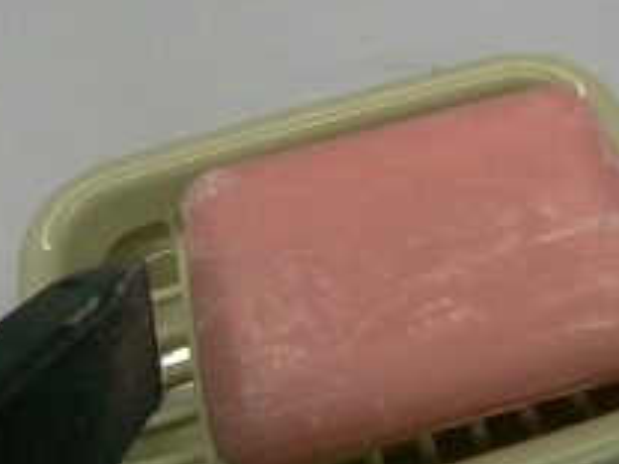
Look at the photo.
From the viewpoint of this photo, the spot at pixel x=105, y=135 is 187 millimeters away.
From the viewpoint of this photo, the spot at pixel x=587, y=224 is 99 millimeters away.
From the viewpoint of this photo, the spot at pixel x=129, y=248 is 145 millimeters away.
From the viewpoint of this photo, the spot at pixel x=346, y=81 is 181 millimeters away.
